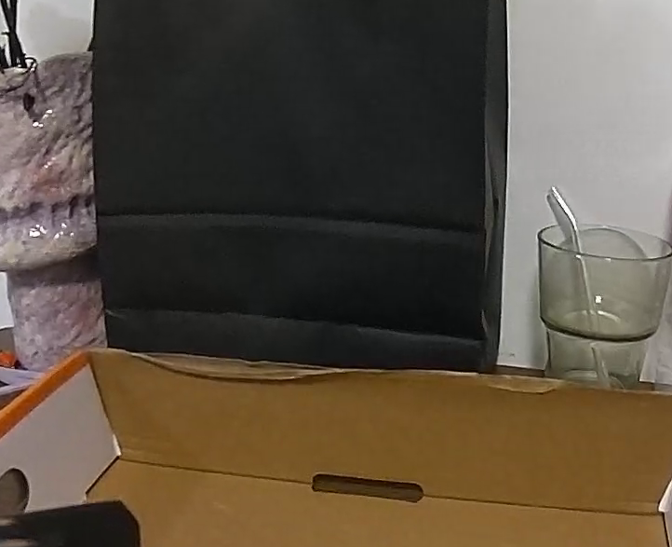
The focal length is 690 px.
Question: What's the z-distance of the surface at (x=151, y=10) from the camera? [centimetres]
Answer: 39.3 centimetres

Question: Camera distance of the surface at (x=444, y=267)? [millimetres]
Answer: 365 millimetres

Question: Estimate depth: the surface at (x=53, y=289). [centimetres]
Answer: 49.1 centimetres

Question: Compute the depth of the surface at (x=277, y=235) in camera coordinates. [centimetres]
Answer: 40.1 centimetres

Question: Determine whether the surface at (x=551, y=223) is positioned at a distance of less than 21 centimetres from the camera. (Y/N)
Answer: N

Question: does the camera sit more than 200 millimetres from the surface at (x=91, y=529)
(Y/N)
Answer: N

